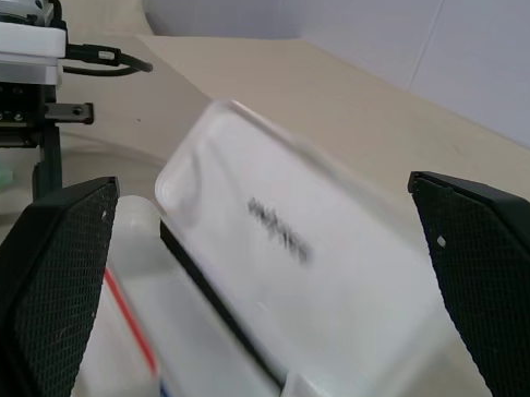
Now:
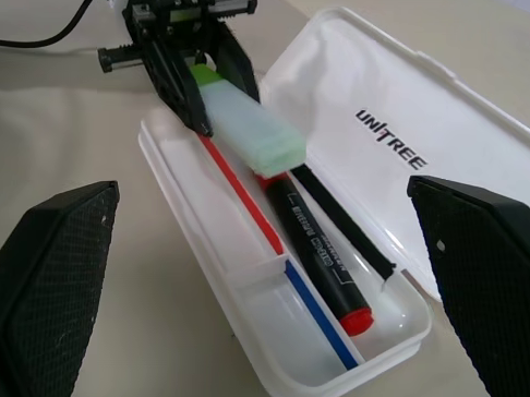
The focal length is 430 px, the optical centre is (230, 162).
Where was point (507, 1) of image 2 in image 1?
[401, 85]
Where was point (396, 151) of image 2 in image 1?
[285, 241]
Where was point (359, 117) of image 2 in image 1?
[249, 205]
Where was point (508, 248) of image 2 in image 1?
on the gripper
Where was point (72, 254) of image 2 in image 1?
on the gripper
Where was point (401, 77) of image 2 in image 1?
[286, 166]
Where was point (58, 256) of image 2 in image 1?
on the gripper
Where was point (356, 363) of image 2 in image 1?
out of view
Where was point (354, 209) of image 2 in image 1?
[247, 307]
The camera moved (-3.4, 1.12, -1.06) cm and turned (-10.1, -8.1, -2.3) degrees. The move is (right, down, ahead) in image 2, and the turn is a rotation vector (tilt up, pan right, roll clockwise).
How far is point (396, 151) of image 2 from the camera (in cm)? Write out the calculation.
In image 1: (285, 241)
Lens distortion: small
With the camera's turn undone = (285, 241) rotated by (10.1, 8.1, 2.3) degrees = (345, 169)
Disparity in x = 345 - 396 = -51 px
Pixels from centre = 345 - 230 = 115 px
Depth = (focal length * move right - pixels from centre * move ahead) / disparity = (430 * (-3.4) - 115 * (-1.06)) / (-51) = (-1462 - (-121.9)) / (-51) = -1340.1 / (-51) = 26.3 cm
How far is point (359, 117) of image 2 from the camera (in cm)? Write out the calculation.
In image 1: (249, 205)
Lens distortion: small
With the camera's turn undone = (249, 205) rotated by (10.1, 8.1, 2.3) degrees = (310, 131)
Disparity in x = 310 - 359 = -49 px
Pixels from centre = 310 - 230 = 80 px
Depth = (focal length * move right - pixels from centre * move ahead) / disparity = (430 * (-3.4) - 80 * (-1.06)) / (-49) = (-1462 - (-84.8)) / (-49) = -1377.2 / (-49) = 28.1 cm
